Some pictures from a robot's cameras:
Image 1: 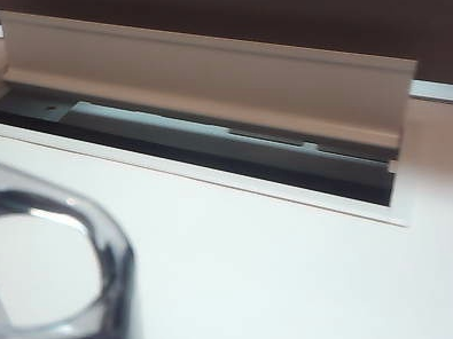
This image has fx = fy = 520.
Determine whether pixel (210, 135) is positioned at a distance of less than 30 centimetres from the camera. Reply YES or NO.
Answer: NO
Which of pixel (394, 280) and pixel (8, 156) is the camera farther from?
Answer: pixel (8, 156)
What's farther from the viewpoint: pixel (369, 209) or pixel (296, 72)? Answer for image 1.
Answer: pixel (296, 72)
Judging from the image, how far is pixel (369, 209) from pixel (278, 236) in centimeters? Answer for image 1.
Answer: 6.2
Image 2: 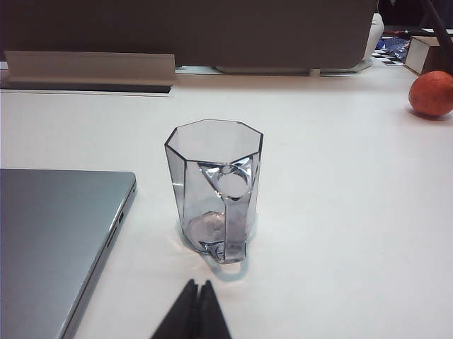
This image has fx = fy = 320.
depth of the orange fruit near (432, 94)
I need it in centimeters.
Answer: 53.4
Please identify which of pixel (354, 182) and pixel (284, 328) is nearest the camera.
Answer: pixel (284, 328)
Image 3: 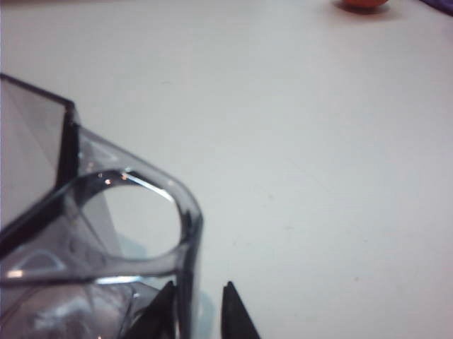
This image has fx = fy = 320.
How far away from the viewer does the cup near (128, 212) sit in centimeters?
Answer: 18.7
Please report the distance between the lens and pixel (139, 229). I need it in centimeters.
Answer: 18.0
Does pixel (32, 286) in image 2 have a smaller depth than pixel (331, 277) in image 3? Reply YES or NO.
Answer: NO
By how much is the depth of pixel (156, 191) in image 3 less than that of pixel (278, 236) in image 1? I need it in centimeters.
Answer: 12.1
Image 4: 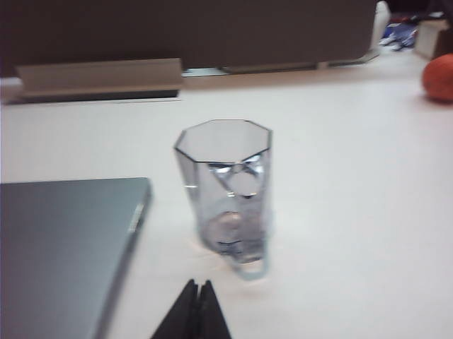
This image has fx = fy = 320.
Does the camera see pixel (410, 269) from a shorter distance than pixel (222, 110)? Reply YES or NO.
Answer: YES
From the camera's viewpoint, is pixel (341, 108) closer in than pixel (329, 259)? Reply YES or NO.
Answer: NO
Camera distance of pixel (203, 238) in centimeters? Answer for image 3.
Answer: 17.8
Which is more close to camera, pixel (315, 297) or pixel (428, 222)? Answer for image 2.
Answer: pixel (315, 297)
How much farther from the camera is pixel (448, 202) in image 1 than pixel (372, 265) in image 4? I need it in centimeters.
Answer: 7.0
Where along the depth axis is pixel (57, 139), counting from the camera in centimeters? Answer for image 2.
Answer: 47.4
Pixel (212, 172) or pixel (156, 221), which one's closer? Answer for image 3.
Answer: pixel (156, 221)
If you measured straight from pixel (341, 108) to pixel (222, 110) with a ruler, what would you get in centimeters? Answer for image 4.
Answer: 20.5
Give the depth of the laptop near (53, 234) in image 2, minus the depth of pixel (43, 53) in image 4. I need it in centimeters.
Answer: -43.5
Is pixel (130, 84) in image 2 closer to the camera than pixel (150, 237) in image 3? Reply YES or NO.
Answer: NO
